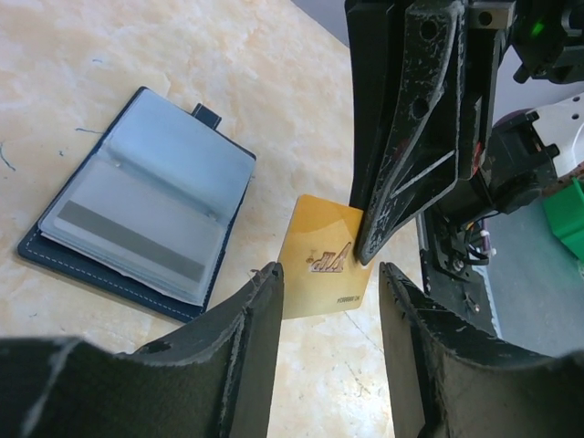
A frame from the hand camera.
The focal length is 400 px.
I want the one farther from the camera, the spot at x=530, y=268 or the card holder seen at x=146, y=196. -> The spot at x=530, y=268 is farther.
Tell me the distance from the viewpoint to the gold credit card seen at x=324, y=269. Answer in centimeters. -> About 17.9cm.
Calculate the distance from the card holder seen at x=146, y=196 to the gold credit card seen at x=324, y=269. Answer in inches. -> ~5.4in
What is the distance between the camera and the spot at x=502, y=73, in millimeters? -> Somewhere near 675mm.
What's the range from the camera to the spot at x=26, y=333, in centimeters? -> Close to 20.0cm.
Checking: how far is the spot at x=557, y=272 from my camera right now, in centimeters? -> 67.2cm or so.
